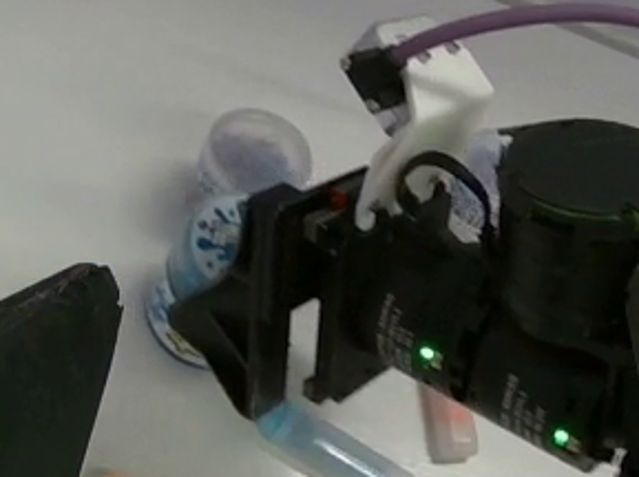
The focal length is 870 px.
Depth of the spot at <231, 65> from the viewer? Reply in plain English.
55.8 centimetres, roughly.

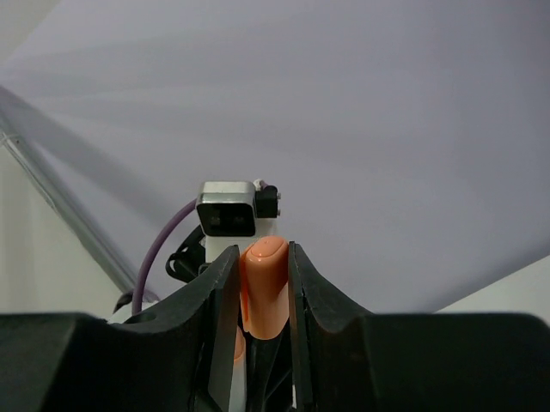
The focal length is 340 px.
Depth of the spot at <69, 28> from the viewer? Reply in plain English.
68.0 centimetres, roughly.

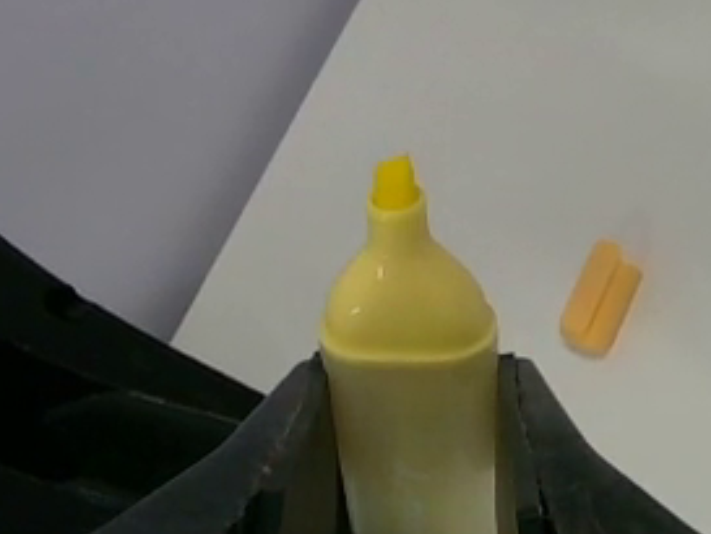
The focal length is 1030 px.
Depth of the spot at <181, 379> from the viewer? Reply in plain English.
17.3 centimetres, roughly.

